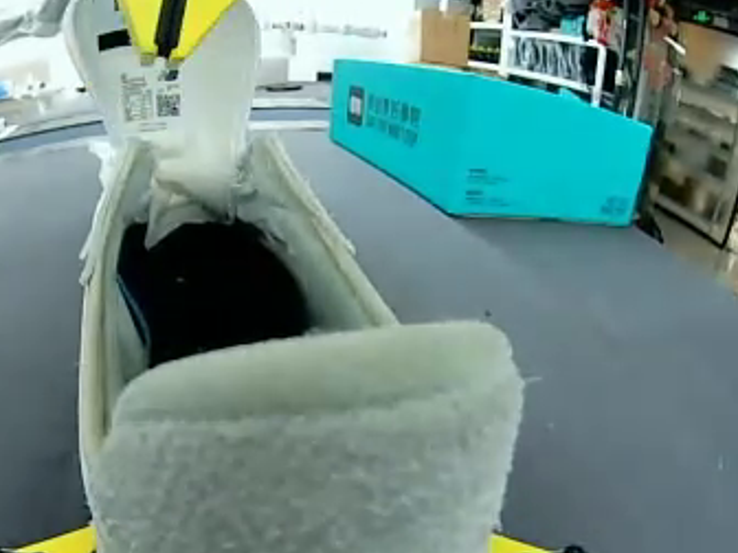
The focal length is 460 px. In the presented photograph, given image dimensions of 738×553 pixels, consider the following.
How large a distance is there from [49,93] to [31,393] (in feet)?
14.323

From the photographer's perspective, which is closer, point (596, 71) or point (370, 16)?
point (596, 71)

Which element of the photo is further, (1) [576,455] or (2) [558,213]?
(2) [558,213]

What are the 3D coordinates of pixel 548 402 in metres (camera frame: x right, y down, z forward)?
(0.092, 0.059, 0.214)

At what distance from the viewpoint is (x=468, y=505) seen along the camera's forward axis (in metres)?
0.054

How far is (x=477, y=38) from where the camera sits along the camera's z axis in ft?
13.981

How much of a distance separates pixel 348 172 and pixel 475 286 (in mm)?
287

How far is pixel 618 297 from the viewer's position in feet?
1.127

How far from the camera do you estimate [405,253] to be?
348 mm

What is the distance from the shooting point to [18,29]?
1203mm

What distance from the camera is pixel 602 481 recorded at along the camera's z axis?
0.558 ft

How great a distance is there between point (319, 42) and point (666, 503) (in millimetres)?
4254

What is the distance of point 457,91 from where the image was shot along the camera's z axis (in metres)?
0.403

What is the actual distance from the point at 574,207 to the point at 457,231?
0.189m

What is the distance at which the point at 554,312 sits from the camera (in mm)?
299

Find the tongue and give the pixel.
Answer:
(179, 126)

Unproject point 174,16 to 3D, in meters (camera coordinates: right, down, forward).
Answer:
(-0.036, -0.056, 0.078)

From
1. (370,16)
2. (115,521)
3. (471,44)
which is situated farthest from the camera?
(471,44)
